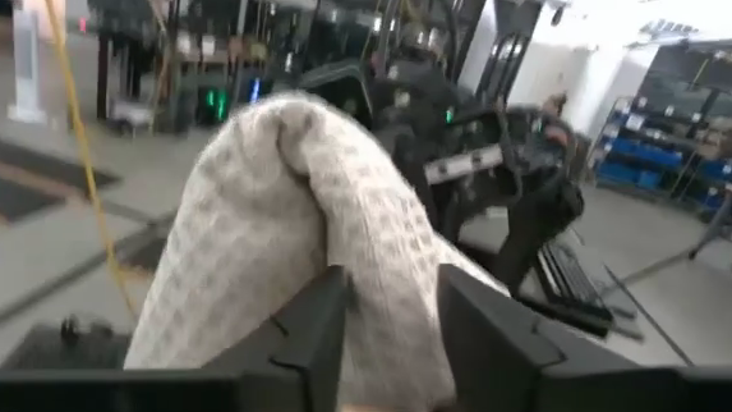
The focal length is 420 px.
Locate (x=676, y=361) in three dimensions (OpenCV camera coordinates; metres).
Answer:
(1.984, 0.994, 2.655)

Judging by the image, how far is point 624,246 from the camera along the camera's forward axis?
414.8 cm

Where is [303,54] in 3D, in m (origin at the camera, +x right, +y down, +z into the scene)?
(-0.817, -1.961, 5.366)

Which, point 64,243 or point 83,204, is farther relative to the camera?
point 83,204

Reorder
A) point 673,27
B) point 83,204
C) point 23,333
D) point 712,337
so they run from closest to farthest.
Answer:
point 23,333 → point 83,204 → point 712,337 → point 673,27

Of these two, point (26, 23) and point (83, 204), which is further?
point (26, 23)

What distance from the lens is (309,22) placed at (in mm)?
5237

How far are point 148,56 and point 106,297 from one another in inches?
105.83

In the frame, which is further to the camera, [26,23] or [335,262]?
[26,23]

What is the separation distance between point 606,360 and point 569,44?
5.878 metres

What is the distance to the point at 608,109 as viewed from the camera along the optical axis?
5.235 metres

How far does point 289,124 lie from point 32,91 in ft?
14.459

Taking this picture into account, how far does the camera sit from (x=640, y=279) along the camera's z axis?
3.733 meters

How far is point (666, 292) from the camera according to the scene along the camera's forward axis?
365.3 cm

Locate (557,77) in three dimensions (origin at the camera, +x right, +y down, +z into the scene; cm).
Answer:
(238.1, -159.7, 521.5)

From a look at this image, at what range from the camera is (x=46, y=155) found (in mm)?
2946

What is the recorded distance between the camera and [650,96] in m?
5.098

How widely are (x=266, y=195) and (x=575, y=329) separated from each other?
106.1 cm

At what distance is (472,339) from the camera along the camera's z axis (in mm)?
82

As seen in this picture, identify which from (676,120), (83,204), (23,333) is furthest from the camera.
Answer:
(676,120)

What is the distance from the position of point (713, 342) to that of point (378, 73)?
3.881 metres

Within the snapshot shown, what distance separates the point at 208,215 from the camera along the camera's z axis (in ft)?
0.388

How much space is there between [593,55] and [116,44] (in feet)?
17.071
